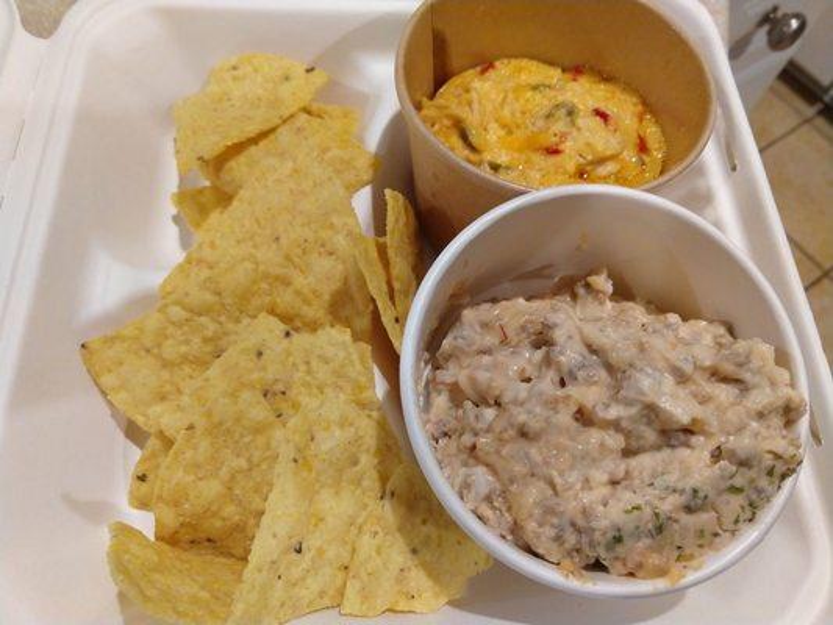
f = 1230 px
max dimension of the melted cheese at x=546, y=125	0.064 metres.
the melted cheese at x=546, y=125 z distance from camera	0.316 metres.
